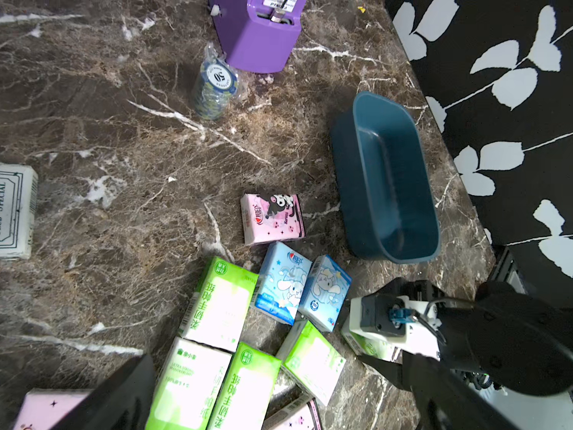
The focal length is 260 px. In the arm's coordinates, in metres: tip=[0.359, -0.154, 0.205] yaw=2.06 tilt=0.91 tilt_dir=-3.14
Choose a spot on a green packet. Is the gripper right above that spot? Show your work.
Green packet: pixel (239, 413)
Where the gripper would land: (191, 334)
Error right in the image ≈ 0.048 m
Error up in the image ≈ -0.065 m
Image right, in the arm's axes = (cos(yaw), sin(yaw)) = (cos(2.06), sin(2.06)) = (-0.470, 0.883)
Image up, in the arm's axes = (-sin(yaw), cos(yaw)) = (-0.883, -0.470)
Move = error right × image right + error up × image up = 0.048 × (-0.470, 0.883) + (-0.065) × (-0.883, -0.470) = (0.035, 0.073) m
Target = tip + move = (0.359, -0.154) + (0.035, 0.073) = (0.394, -0.081) m
Distance to move = √(0.035² + 0.073²) = 0.081 m
Lined up (within 0.02 m)? 0.081 ≥ 0.02, so no
